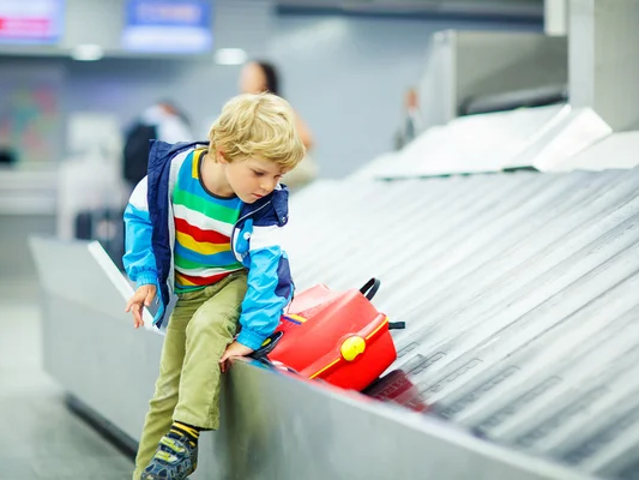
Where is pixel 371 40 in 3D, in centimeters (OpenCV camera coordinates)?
(76, -293, 1386)

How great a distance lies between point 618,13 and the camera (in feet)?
13.6

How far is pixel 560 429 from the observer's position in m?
1.83

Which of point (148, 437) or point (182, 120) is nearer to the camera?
point (148, 437)

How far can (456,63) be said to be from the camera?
6.01 m

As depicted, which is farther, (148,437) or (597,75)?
(597,75)

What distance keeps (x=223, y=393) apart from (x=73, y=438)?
1.59 meters

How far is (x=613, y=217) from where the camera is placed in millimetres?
2776

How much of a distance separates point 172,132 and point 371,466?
7398 millimetres

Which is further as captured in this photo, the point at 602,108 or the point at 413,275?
the point at 602,108

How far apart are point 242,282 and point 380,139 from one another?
11.8 metres

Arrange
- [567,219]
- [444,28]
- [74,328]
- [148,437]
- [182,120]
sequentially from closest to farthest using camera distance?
[148,437], [567,219], [74,328], [182,120], [444,28]

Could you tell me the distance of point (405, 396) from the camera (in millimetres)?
2258

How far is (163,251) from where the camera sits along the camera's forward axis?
7.73 ft

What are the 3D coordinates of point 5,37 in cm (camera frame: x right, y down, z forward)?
(-371, -238, 1114)

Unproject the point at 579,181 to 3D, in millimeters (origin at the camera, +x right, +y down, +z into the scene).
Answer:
(915, -205, 3327)

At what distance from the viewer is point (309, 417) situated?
193 cm

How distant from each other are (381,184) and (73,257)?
5.45 feet

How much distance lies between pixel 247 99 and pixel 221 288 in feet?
1.65

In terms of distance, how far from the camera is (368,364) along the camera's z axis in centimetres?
230

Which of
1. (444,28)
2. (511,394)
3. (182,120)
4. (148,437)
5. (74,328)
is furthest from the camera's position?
(444,28)

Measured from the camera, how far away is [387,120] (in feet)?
46.0

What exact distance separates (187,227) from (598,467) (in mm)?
1154
